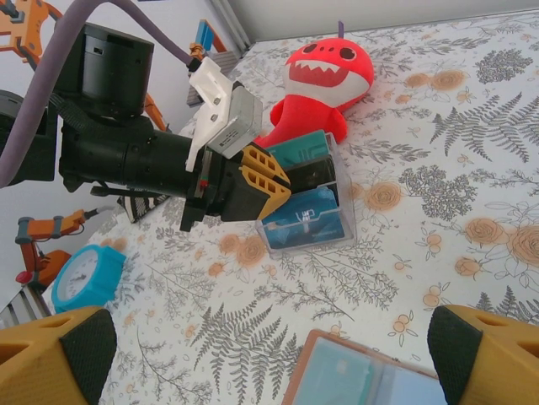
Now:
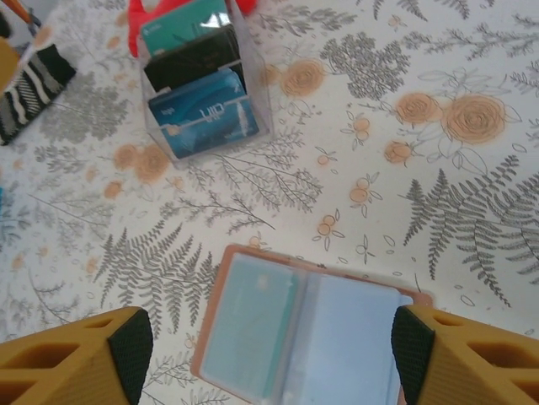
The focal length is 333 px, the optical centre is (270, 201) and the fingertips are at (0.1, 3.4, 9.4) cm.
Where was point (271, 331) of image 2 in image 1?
out of view
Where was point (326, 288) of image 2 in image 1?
[400, 381]
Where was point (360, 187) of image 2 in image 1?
[432, 293]
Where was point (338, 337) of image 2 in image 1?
out of view
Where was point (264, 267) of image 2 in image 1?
[344, 354]
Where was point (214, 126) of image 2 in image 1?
[307, 228]
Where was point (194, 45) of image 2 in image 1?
[299, 167]
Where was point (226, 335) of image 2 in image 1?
out of view
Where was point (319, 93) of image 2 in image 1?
[397, 210]
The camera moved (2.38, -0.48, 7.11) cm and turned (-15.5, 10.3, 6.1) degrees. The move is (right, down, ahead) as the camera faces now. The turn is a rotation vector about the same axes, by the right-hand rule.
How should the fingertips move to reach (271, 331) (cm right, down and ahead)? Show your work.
In image 1: out of view, so can't triangulate
Depth by eye ≈ 23.8 cm
Right of the camera = (x − centre x) × depth ÷ focal length = (271 − 270) × 23.8 ÷ 333 = 0.1 cm
Down from the camera = (y − centre y) × depth ÷ focal length = (331 − 201) × 23.8 ÷ 333 = 9.3 cm
Offset = (right, down, depth) − fingertips = (0.1, 9.3, 23.8) − (0.1, 3.4, 9.4) = (0.0, 5.9, 14.4) cm
Between the fingers? no
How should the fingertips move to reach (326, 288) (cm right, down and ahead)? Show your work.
In image 1: (400, 381)
Lens distortion: small
Without the rotation = (400, 381) rotated by (15.5, -10.3, -6.1) degrees = (337, 262)
Shift in y = 262 − 288 = -26 px
Pixels from centre = 262 − 201 = 61 px
Depth = (focal length × move down − pixels from centre × move ahead) ÷ shift = (333 × (-0.48) − 61 × 7.11) ÷ (-26) = (-159.84 − 433.71) ÷ (-26) = -593.55 ÷ (-26) = 22.8 cm
Right of the camera = (x − centre x) × depth ÷ focal length = (326 − 270) × 22.8 ÷ 333 = 3.8 cm
Down from the camera = (y − centre y) × depth ÷ focal length = (288 − 201) × 22.8 ÷ 333 = 6.0 cm
Offset = (right, down, depth) − fingertips = (3.8, 6.0, 22.8) − (0.1, 3.4, 9.4) = (3.7, 2.6, 13.4) cm
Between the fingers? no
